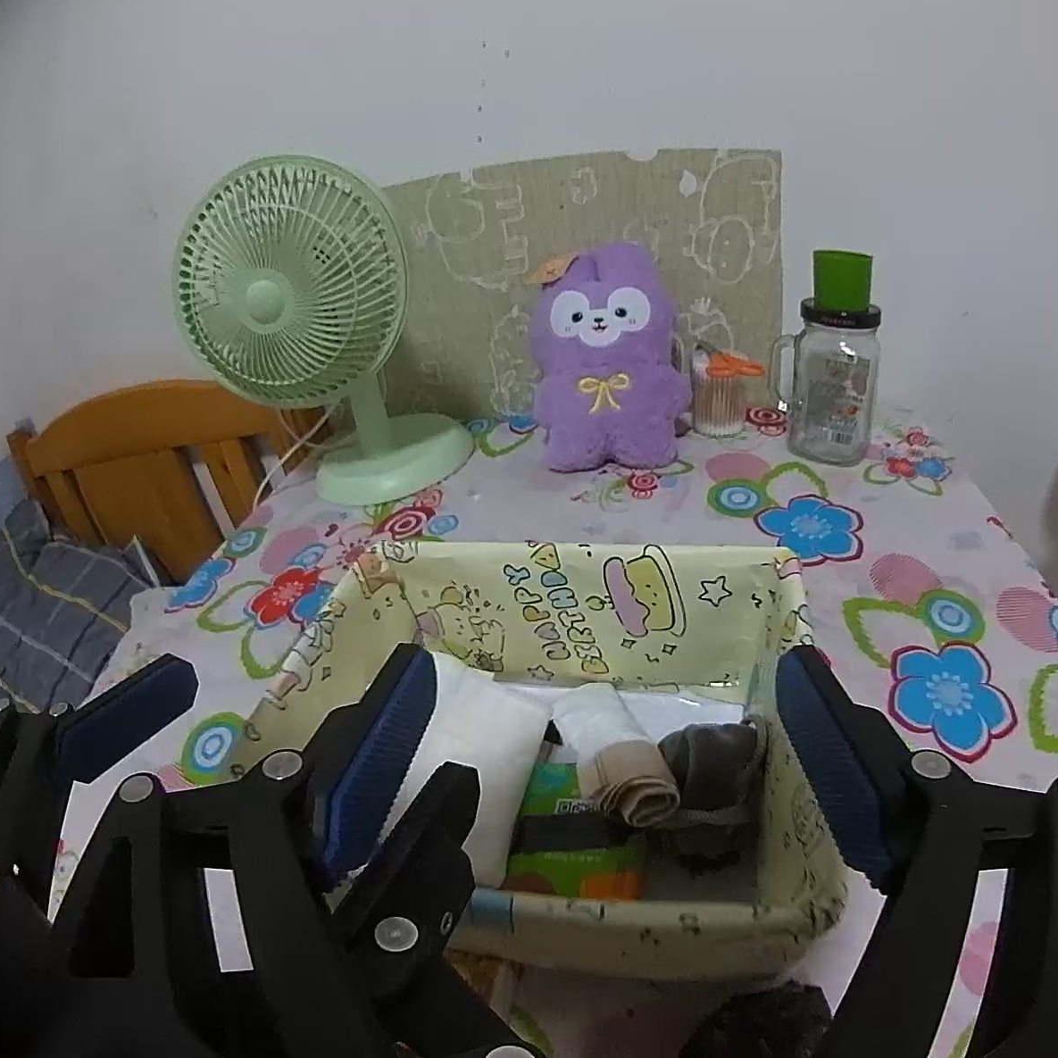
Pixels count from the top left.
Please report the distance between the lens and the folded white cloth located at x=493, y=737.
~20.8 cm
From the camera, how far is the beige roll located at x=635, y=783?
~16.9 cm
Is the purple plush located at x=603, y=362's width under 16 cm? Answer yes or no.
Yes
farther from camera: the green packet located at x=572, y=862 or the pale yellow fabric basket located at x=590, y=554?
The pale yellow fabric basket
